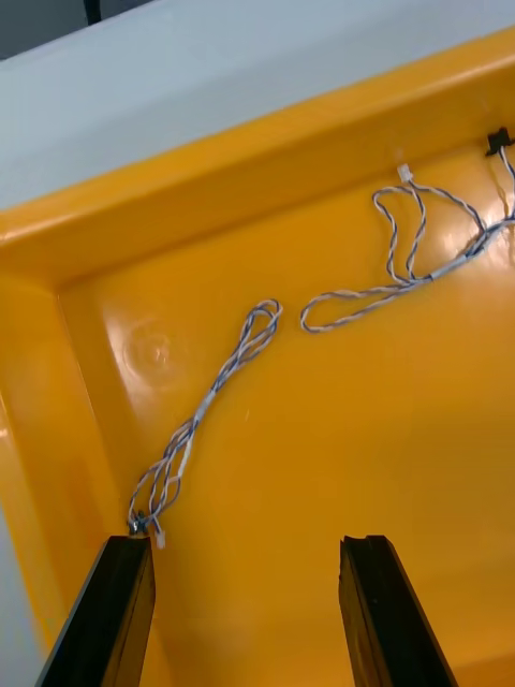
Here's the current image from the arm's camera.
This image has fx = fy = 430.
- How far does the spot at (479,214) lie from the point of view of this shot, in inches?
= 8.9
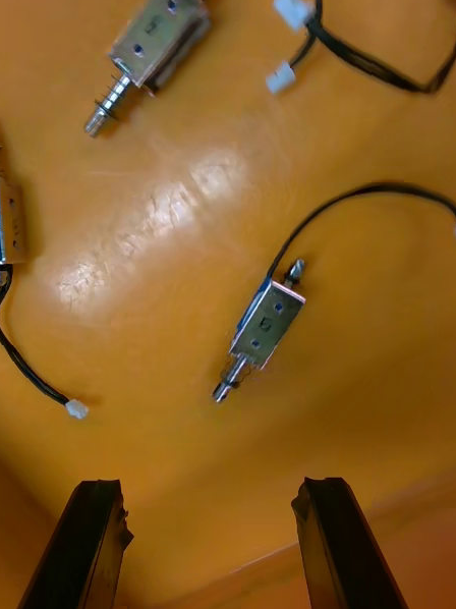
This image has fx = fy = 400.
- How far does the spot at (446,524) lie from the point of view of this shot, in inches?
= 5.6
